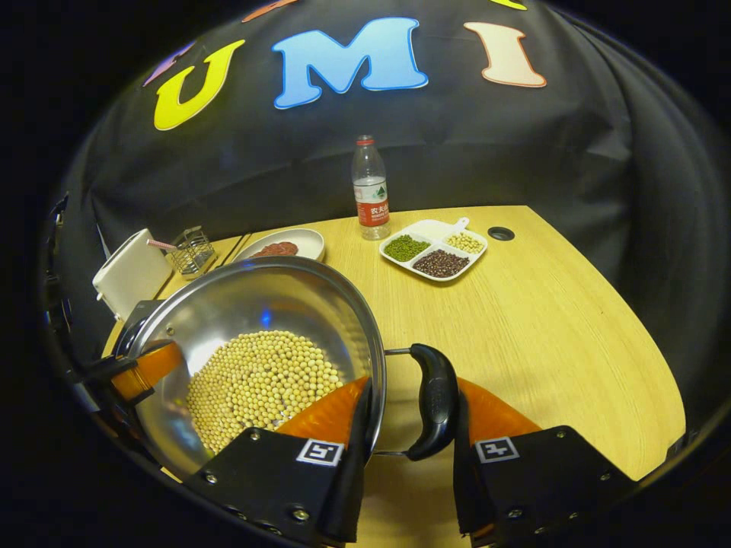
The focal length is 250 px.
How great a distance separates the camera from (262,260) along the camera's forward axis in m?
0.24

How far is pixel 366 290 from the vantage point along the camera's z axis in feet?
1.19

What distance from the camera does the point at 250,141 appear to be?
0.45 m

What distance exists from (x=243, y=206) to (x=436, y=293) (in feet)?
1.75

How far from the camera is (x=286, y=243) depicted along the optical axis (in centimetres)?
48.5

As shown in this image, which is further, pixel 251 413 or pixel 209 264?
pixel 209 264

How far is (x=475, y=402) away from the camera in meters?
0.09

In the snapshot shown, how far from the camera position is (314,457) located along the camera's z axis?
0.06 m

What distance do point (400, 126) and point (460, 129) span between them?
129 millimetres

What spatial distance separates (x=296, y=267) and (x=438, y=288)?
20.6 centimetres

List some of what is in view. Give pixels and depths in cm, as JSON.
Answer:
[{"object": "worktop", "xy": [554, 327], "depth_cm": 22.7}]

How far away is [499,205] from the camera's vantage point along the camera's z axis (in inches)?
20.18

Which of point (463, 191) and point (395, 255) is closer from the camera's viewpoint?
point (395, 255)

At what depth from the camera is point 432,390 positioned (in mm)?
102

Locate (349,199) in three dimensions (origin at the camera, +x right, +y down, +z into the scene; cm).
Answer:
(-4.2, -19.7, 54.4)

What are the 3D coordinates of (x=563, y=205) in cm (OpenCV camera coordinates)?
(50.4, -21.2, 45.7)

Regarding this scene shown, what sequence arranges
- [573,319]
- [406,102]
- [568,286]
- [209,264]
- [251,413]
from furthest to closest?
[209,264], [406,102], [568,286], [573,319], [251,413]

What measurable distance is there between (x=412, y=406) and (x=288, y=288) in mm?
179
